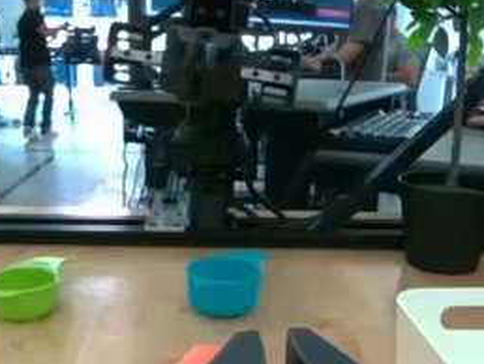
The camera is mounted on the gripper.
Q1. is the light blue cup over 9.2 cm wide
Answer yes or no.
A1. No.

Q2. Guess how far the light blue cup is from the lens. (in centimetres) Roughly is fine.
A2. 60 cm.

